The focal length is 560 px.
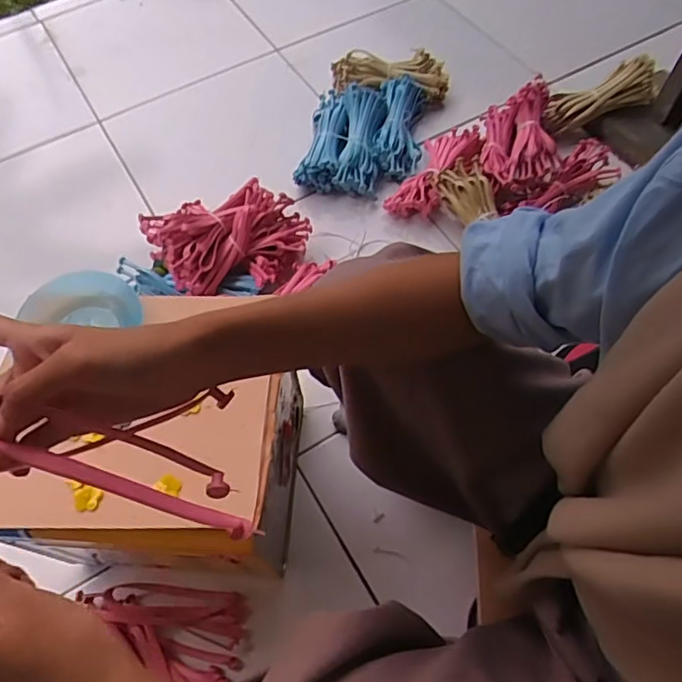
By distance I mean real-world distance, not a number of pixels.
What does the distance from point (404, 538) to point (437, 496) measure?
0.694 ft

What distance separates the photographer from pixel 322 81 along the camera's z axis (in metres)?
1.20

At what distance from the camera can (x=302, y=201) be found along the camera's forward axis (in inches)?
38.39

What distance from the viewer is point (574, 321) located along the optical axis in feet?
1.04

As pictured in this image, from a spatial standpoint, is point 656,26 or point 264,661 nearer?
point 264,661

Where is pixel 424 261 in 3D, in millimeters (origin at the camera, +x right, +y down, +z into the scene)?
(55, -52, 371)

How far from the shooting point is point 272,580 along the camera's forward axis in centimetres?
67.6

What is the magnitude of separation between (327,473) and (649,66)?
32.11 inches

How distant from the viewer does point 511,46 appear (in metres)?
1.36

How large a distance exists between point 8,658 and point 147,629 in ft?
1.46

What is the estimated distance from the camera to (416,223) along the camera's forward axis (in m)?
0.95

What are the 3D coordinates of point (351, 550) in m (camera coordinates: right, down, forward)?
(0.013, 0.257, 0.694)

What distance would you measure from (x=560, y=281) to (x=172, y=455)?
0.24m

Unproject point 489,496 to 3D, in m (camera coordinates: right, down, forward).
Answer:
(0.129, 0.135, 0.490)

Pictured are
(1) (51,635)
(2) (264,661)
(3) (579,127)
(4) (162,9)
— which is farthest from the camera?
(4) (162,9)

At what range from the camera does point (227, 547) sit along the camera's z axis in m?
0.52

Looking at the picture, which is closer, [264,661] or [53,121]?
[264,661]

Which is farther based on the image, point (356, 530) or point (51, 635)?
point (356, 530)

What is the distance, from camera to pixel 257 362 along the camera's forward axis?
0.34 meters

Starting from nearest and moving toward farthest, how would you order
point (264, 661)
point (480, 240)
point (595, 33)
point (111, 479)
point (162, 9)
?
point (111, 479), point (480, 240), point (264, 661), point (162, 9), point (595, 33)

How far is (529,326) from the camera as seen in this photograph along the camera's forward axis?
0.34m

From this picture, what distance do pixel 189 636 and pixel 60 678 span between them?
451 mm

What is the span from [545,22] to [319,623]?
143.2 centimetres
